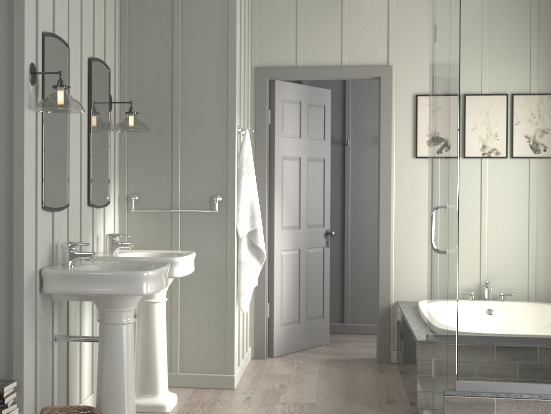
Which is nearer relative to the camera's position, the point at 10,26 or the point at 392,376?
the point at 10,26

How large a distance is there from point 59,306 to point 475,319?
206 cm

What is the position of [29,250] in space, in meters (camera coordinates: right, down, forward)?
(-1.13, 0.20, 3.97)

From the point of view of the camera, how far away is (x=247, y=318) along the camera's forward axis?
6.38 m

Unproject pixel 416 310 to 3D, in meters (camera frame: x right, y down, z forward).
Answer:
(0.96, 0.70, 6.07)

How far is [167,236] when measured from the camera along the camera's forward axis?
18.5 feet

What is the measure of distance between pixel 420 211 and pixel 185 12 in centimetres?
228

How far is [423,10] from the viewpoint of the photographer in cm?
649

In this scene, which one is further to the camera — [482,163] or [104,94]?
[104,94]

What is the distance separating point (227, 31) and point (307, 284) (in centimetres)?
234

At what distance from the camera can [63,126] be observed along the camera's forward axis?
14.4ft

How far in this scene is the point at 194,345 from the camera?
5628 mm

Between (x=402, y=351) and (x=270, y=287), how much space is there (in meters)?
1.18

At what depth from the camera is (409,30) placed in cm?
650

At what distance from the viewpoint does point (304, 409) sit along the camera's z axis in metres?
5.14

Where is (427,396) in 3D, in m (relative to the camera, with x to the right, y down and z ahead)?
(0.82, 1.03, 4.84)

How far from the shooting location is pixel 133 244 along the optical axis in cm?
565

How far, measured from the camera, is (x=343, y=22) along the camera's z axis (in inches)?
257

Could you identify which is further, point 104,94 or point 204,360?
point 204,360

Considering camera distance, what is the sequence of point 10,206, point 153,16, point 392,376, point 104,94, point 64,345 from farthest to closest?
1. point 392,376
2. point 153,16
3. point 104,94
4. point 64,345
5. point 10,206

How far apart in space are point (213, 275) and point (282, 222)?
49.3 inches

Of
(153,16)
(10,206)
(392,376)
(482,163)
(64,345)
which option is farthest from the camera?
(392,376)

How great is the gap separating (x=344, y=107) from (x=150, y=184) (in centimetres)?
274
